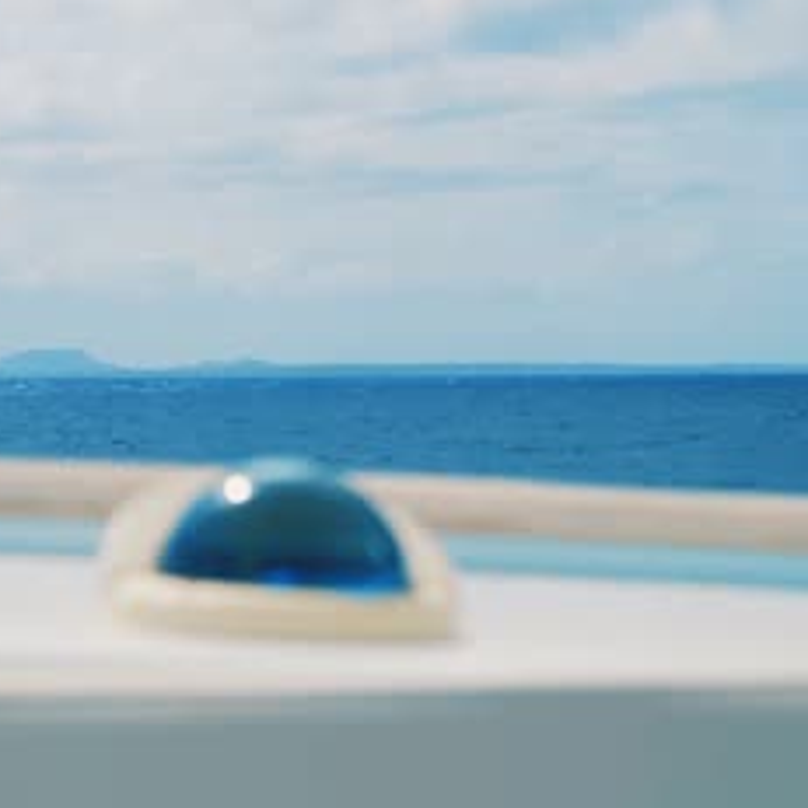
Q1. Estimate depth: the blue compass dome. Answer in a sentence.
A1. The camera depth at the blue compass dome is 1.21 meters.

